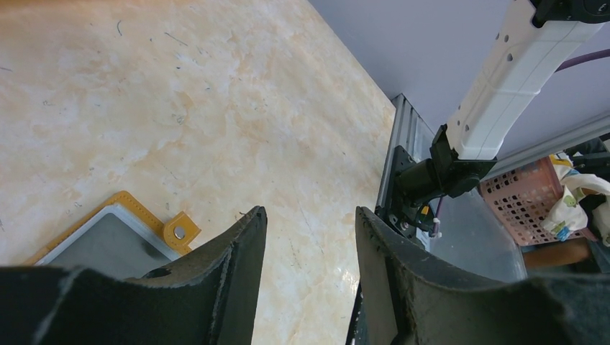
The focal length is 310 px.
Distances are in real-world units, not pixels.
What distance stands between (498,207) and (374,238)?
88.4cm

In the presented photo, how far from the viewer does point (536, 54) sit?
284 mm

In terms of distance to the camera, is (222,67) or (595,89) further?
(595,89)

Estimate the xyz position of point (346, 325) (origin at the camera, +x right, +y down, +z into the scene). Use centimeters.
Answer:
(3.8, 16.1, 32.5)

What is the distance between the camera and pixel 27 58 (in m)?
0.220

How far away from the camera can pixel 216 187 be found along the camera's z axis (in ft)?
0.934

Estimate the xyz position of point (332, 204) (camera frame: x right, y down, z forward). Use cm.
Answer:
(2.9, 4.0, 39.5)

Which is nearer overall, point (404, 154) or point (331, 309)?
point (331, 309)

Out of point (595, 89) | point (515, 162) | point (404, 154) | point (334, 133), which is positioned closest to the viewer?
point (334, 133)

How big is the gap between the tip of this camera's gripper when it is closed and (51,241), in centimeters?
16.4

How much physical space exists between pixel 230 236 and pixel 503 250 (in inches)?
34.59

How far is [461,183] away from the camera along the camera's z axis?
43.5 centimetres

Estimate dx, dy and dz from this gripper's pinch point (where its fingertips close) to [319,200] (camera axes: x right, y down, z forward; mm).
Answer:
(12, 14, 231)

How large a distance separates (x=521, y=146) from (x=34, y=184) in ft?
2.950

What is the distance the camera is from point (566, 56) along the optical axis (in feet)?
0.927

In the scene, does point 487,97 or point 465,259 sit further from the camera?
point 465,259

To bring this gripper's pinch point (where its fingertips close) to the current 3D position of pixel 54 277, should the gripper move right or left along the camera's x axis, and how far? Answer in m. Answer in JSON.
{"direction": "left", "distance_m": 0.028}

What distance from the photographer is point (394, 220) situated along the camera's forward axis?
0.465m

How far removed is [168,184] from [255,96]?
16.8 centimetres

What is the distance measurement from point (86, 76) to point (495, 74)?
37.8cm

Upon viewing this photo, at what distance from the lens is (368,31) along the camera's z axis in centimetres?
69.2

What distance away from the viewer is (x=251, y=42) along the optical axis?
420 mm

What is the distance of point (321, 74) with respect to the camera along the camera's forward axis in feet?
1.705

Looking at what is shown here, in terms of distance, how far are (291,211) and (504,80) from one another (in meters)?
0.259

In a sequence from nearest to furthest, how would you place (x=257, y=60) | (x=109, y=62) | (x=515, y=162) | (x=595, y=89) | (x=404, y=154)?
(x=109, y=62) → (x=257, y=60) → (x=404, y=154) → (x=595, y=89) → (x=515, y=162)

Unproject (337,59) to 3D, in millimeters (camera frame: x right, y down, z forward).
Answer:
(52, -215, 589)

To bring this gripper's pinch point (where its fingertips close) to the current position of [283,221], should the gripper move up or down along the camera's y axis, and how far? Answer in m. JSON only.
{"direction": "down", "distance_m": 0.031}
